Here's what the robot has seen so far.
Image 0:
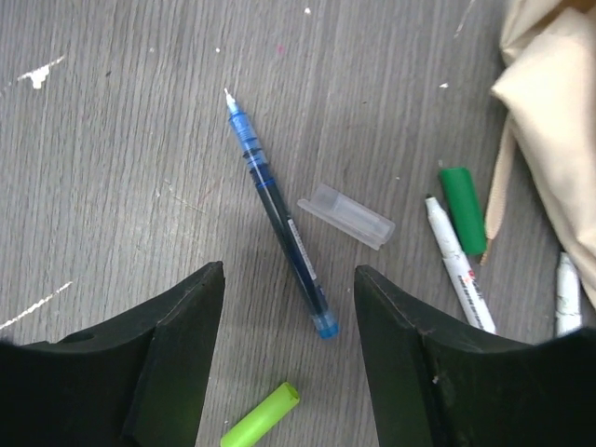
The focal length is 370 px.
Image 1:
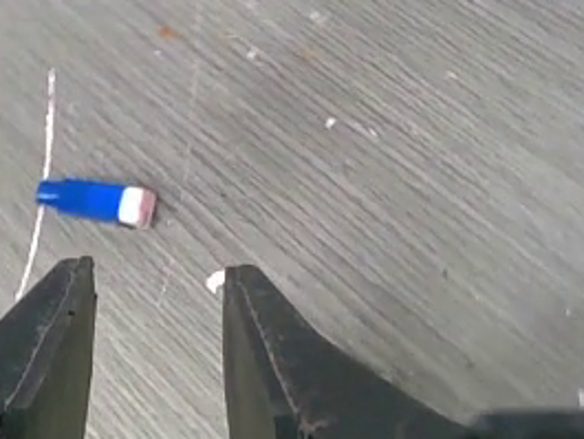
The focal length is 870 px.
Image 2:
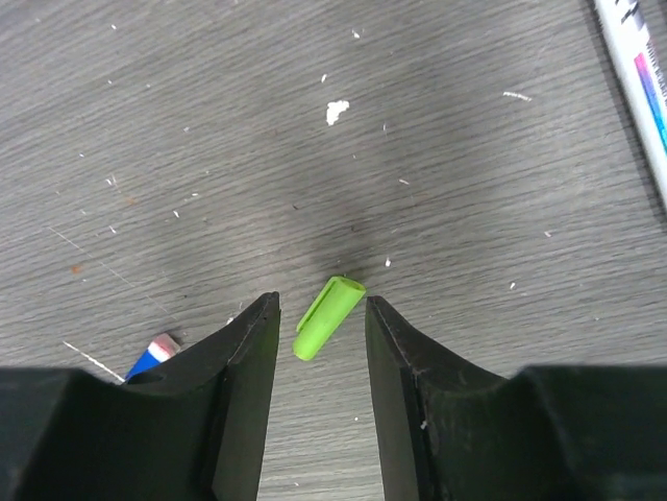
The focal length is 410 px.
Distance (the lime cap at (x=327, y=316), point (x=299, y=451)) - 0.082 meters
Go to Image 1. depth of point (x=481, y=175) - 0.245 meters
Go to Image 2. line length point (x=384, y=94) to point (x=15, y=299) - 0.212 meters
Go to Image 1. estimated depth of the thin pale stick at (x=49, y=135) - 0.288 meters
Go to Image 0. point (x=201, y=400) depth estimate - 0.114 meters
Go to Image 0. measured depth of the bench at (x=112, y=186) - 0.170 meters
